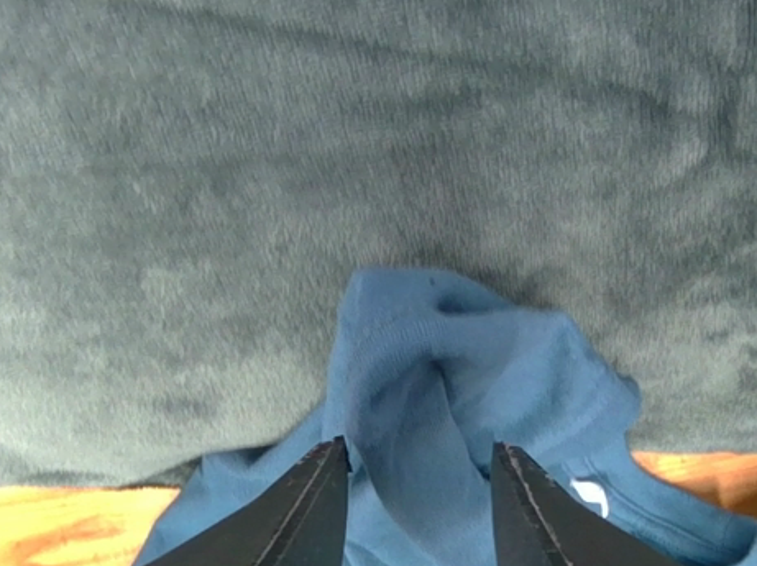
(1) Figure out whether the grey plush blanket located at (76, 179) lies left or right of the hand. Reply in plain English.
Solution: Relative to the gripper, the grey plush blanket is on the left.
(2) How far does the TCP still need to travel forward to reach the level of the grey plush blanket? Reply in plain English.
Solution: Only counting the approach direction, the grey plush blanket is forward of the fingertip plane by 5.0cm.
